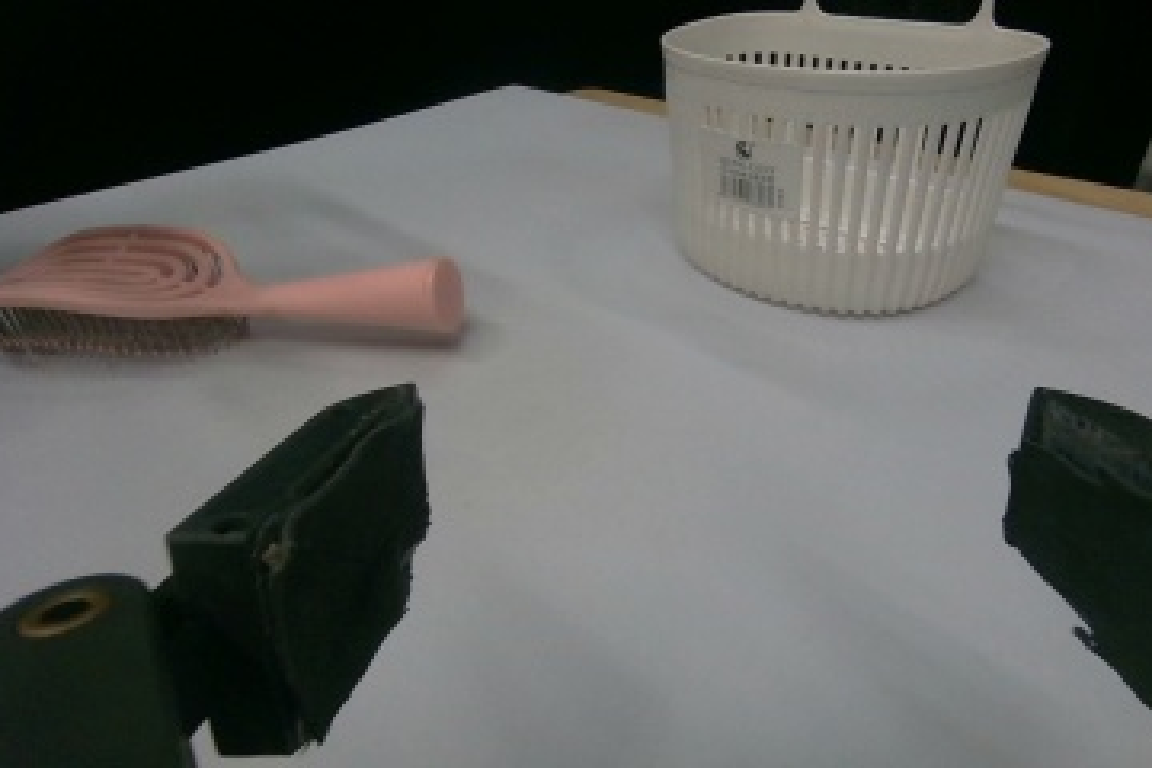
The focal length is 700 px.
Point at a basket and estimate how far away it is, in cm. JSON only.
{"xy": [846, 120], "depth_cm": 24.9}
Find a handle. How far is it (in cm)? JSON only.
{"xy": [404, 296], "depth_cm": 27.3}
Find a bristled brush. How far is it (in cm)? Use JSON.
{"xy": [129, 292], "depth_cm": 28.8}
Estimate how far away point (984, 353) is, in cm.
27.6
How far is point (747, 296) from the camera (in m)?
0.321
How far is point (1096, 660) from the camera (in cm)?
16.6
